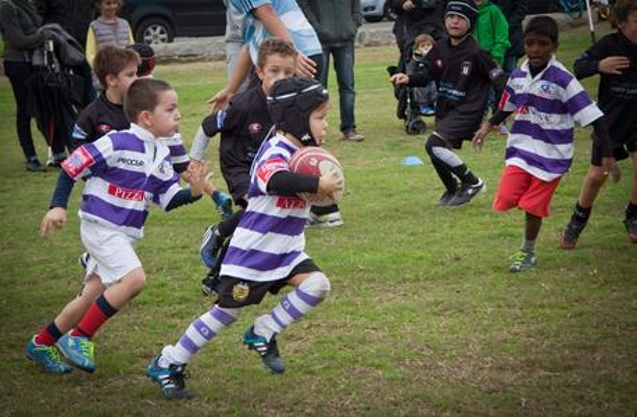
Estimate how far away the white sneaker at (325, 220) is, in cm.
907.0
